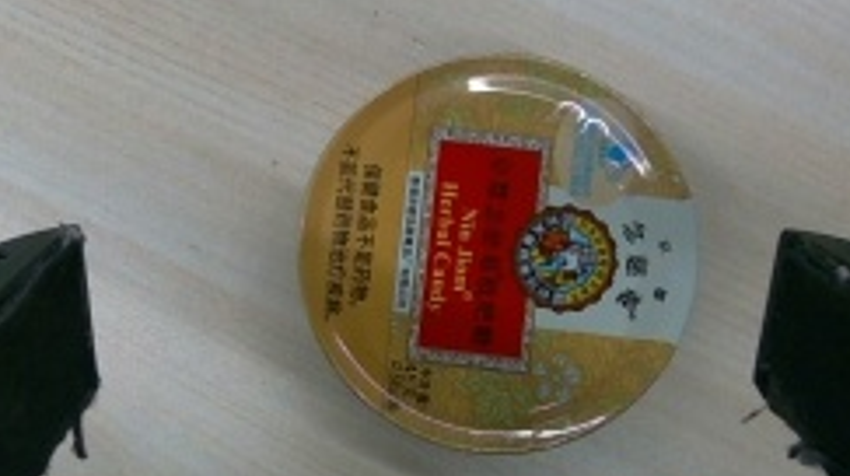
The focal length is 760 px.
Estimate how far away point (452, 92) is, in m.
0.127
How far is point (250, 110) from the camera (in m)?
0.156
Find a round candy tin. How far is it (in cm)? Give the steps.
Position in the image: (498, 253)
Edge pixels: (302, 253), (694, 253)
Size in pixels = 694 - 302 = 392 px
Actual size ≈ 6.5 cm
Distance = focal length · actual size / size in pixels = 760 · 6.5 / 392 = 12.6 cm
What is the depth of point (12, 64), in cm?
15.8
